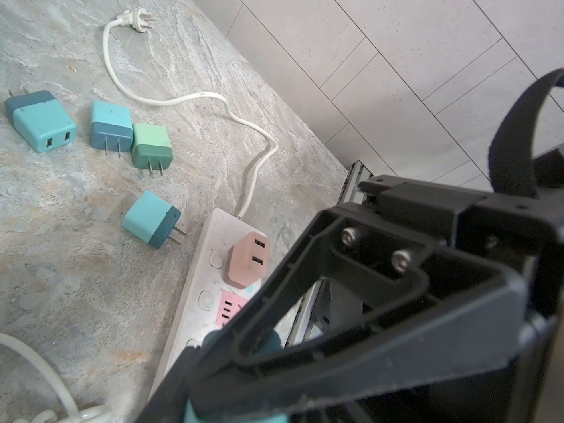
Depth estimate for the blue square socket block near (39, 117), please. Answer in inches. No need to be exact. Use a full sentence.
The blue square socket block near (39, 117) appears at a camera distance of 10 in.

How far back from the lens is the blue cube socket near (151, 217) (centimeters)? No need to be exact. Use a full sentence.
The camera is separated from the blue cube socket near (151, 217) by 27 cm.

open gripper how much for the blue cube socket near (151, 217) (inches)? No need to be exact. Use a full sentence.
The span of the blue cube socket near (151, 217) from edge to edge is 2 in.

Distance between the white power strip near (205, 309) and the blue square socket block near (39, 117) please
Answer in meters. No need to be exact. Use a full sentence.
The distance from the white power strip near (205, 309) to the blue square socket block near (39, 117) is 0.23 m.

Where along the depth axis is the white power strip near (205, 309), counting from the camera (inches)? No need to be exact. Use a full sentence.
From where the picture was taken, the white power strip near (205, 309) is about 10 in away.

